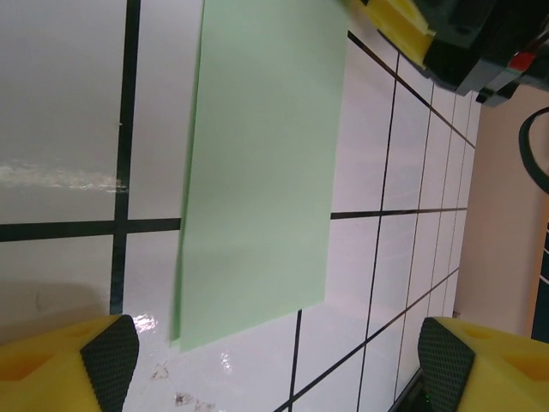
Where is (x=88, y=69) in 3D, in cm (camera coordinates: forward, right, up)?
(8.4, -4.6, 3.5)

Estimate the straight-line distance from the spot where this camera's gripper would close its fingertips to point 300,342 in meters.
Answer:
0.10

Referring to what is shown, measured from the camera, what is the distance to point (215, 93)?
0.12 metres

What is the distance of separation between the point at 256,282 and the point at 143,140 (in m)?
0.08

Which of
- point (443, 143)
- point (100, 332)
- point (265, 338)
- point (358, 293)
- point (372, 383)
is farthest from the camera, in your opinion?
point (443, 143)

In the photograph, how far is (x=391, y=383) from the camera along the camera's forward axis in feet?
1.09

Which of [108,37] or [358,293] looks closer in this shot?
[108,37]

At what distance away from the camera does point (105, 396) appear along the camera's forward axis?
79mm

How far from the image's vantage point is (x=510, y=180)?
581mm

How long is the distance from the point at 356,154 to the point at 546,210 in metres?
0.53

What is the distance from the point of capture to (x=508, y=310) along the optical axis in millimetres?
592

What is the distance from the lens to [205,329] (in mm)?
127

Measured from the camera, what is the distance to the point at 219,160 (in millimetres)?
122

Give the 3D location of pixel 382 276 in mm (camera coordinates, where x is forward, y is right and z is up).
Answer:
(273, 88, -55)

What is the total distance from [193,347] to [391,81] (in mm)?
213

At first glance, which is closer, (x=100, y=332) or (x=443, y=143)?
(x=100, y=332)

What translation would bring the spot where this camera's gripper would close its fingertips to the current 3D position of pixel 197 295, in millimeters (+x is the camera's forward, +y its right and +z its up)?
(28, -28, 3)

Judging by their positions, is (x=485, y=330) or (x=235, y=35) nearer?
(x=485, y=330)

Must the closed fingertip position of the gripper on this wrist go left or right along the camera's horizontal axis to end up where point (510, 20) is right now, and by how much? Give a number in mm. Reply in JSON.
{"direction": "right", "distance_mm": 76}

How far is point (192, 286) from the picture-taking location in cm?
11.9

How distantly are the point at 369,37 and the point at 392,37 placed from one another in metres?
0.04

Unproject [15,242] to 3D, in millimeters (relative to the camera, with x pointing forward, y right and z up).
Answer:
(77, -59, -8)

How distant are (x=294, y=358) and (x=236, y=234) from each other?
0.09 m

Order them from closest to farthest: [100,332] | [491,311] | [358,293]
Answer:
[100,332]
[358,293]
[491,311]

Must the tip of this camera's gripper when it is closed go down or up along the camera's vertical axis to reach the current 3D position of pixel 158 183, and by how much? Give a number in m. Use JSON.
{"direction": "up", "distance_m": 0.042}

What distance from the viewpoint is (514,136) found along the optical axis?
576 mm

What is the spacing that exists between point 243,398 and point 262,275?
0.181ft
